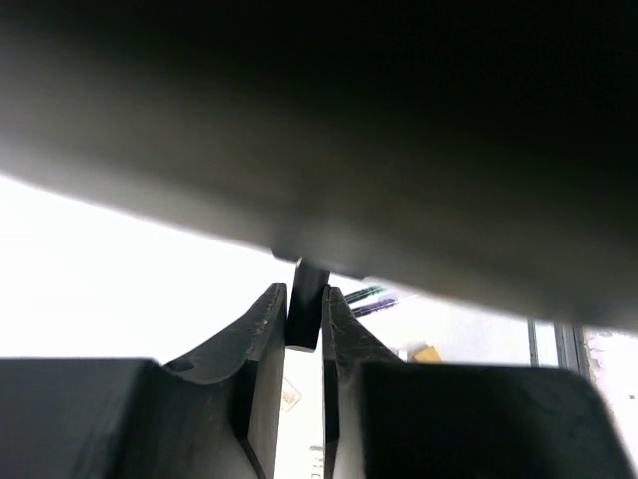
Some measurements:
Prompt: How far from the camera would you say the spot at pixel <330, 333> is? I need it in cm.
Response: around 9.4 centimetres

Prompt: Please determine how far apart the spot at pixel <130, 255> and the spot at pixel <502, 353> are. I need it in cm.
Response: around 36.7 centimetres

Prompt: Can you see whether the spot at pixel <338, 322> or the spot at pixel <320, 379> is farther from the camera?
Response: the spot at pixel <320, 379>

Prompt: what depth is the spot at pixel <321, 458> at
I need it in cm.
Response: around 33.7 centimetres

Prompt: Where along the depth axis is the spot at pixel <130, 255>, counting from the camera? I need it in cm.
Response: around 36.7 centimetres

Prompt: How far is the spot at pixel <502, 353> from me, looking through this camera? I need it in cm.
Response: around 37.1 centimetres

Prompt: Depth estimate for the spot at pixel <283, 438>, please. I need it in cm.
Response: around 34.8 centimetres

